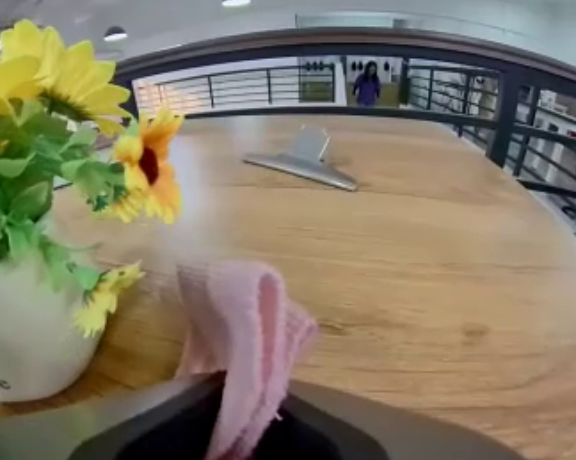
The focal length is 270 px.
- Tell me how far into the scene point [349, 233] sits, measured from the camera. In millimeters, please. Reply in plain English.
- Point [349, 233] appears at a camera distance of 231 mm.
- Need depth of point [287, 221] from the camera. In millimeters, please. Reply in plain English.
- The depth at point [287, 221] is 245 mm.
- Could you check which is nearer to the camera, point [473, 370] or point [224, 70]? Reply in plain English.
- Depth-wise, of point [473, 370] and point [224, 70], the nearer is point [473, 370].
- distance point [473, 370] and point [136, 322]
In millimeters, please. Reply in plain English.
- From point [473, 370] to point [136, 322] it is 198 mm.
